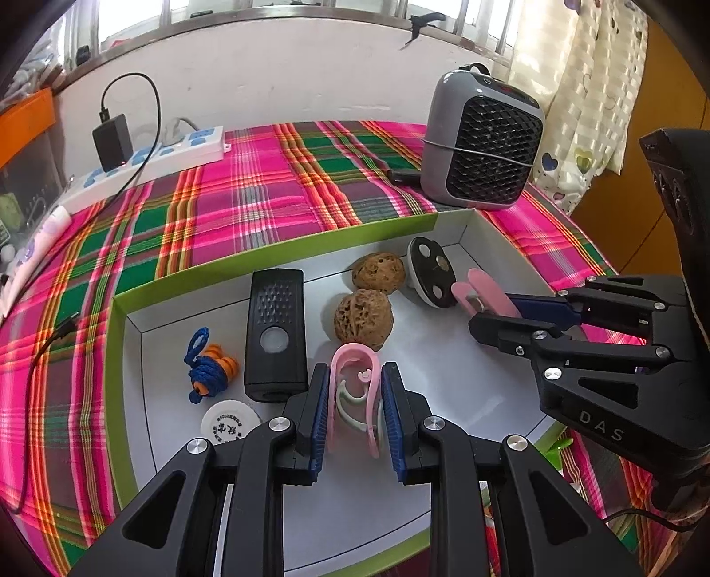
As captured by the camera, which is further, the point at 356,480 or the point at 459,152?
the point at 459,152

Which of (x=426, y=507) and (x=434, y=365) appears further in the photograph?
(x=434, y=365)

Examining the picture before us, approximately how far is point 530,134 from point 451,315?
0.18 metres

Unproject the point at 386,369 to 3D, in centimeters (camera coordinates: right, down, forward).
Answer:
(1.3, 2.8, 11.2)

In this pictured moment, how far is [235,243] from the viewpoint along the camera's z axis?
179 mm

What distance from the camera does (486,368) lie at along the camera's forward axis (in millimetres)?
142

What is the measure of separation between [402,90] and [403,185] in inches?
13.57

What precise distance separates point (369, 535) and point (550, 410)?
3.51 inches

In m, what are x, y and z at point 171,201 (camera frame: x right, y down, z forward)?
(-0.177, -0.096, 0.207)

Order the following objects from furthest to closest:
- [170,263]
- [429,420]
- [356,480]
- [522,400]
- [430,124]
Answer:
[430,124], [170,263], [522,400], [356,480], [429,420]

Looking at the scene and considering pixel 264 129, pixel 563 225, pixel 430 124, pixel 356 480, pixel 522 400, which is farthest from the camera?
pixel 264 129

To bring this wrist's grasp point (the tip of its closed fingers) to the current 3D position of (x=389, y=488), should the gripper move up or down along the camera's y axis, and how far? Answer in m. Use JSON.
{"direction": "down", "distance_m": 0.048}

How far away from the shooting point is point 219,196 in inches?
8.47

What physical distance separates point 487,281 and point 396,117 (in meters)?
0.49

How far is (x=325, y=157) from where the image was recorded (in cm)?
28.0

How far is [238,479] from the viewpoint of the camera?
5.2cm

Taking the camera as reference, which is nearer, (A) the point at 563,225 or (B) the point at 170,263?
(B) the point at 170,263

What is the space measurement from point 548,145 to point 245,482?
0.79 metres

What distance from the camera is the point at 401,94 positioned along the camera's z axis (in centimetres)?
42.6

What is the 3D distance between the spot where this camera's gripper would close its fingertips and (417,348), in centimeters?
3.9

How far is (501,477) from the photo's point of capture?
5.8cm

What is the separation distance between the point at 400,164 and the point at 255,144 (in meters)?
0.19

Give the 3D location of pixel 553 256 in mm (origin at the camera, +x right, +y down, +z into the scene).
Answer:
(205, -46, 225)

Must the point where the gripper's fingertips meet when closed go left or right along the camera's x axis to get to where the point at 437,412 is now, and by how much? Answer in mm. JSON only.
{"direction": "right", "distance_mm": 41}

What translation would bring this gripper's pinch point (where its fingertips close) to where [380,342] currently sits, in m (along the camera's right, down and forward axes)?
(0.012, -0.016, -0.004)

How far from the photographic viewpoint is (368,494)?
0.10 meters

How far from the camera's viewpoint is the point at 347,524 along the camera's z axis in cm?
8.8
